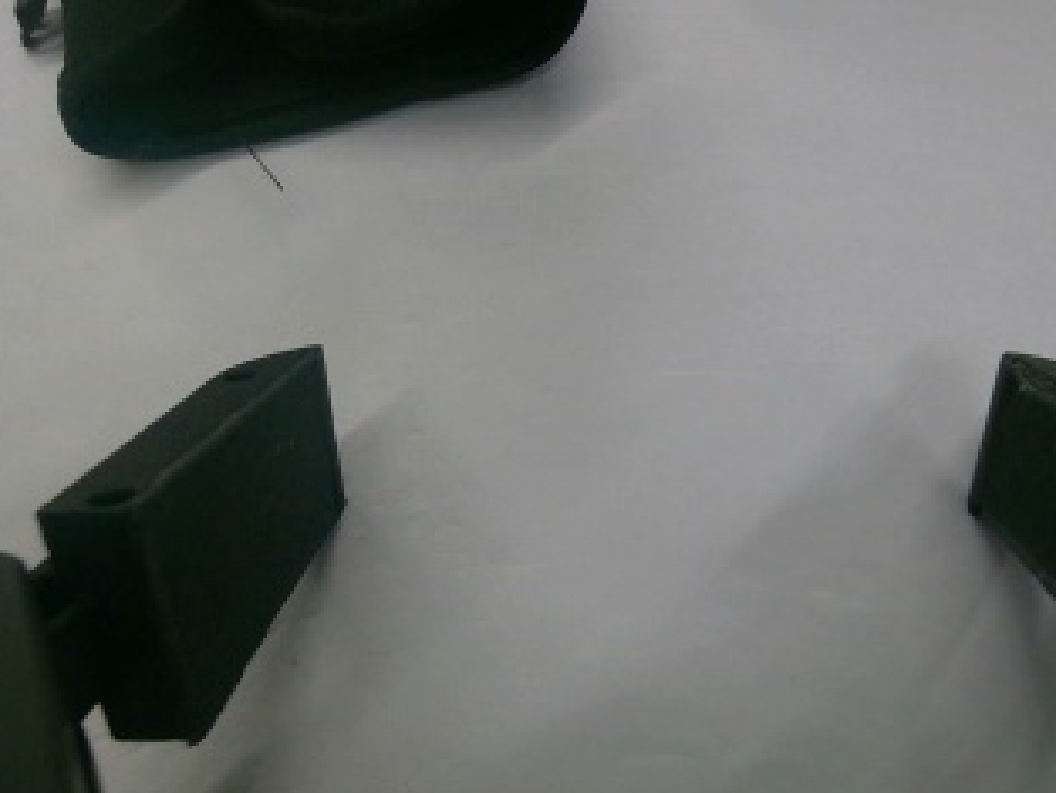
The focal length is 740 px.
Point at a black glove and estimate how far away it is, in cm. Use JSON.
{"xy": [301, 59], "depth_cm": 12.5}
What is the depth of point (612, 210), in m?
0.12
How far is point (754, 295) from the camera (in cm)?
11.6
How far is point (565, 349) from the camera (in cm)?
11.1
